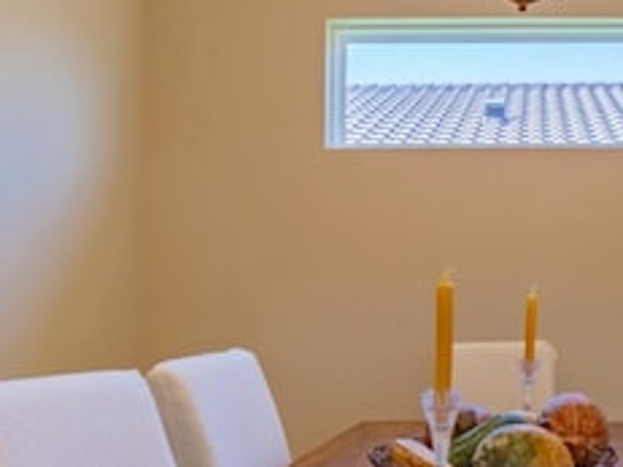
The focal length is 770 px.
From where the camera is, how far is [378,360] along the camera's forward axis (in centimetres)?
318

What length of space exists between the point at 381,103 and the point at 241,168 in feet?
2.09

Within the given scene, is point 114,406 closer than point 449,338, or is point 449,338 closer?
point 449,338

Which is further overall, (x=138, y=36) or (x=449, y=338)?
(x=138, y=36)

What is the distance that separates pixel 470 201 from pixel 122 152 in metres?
1.37

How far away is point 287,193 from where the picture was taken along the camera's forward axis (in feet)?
11.0

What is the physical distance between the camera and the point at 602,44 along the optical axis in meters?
3.15

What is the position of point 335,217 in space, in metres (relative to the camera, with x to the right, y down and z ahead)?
(0.12, -0.06, 3.29)

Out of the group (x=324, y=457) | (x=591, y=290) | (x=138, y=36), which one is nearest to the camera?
(x=324, y=457)

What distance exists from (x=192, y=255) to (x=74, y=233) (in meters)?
0.52

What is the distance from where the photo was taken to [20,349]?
2761 millimetres

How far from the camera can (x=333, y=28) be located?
343 cm

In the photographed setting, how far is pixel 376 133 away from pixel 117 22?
41.0 inches

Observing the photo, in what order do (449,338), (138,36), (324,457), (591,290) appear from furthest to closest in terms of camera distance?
(138,36) > (591,290) > (324,457) > (449,338)

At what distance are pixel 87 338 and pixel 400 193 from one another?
4.20ft

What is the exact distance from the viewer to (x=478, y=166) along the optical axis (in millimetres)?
3127

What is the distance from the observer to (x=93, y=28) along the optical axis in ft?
10.7

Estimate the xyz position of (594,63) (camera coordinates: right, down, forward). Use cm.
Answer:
(118, -72, 316)

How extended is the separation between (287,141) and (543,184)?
3.50 feet

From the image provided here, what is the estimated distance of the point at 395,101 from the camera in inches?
133

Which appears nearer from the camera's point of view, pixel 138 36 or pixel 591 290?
pixel 591 290

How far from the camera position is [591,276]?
296cm

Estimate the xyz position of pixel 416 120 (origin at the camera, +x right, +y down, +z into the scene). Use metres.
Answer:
(0.46, -0.47, 3.30)
